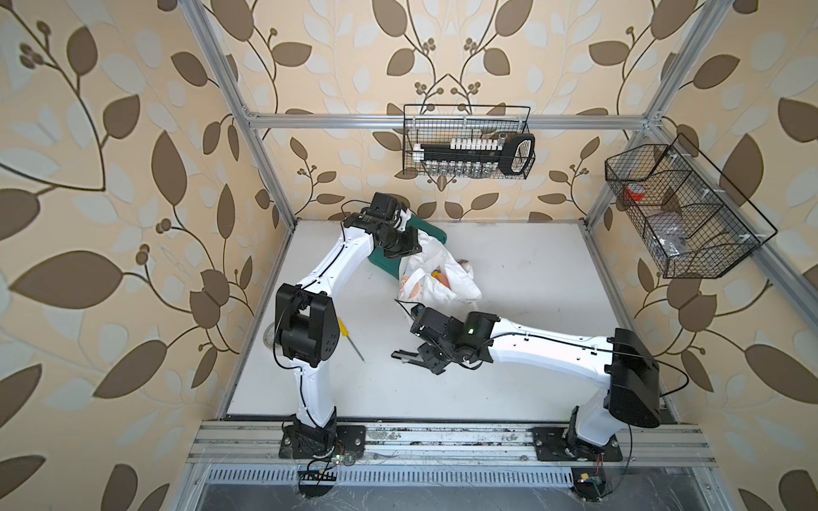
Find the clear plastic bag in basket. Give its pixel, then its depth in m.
(669, 228), 0.739 m
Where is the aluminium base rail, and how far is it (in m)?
(211, 445), 0.757 m
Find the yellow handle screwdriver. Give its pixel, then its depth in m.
(341, 325), 0.940 m
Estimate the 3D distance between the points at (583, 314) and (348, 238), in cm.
77.9
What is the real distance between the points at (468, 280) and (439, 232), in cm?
28.1
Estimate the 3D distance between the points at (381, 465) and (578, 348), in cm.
54.3
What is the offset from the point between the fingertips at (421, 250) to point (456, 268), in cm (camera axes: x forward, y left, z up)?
0.5, -10.0, -5.1
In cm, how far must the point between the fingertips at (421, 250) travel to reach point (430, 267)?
13.5
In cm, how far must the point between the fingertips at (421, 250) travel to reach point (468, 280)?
16.5
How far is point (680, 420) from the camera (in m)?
0.83
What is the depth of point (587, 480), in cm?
72.7
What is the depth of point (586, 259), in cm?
111.9
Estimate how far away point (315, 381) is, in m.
0.57
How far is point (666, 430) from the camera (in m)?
0.79
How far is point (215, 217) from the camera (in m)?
0.83
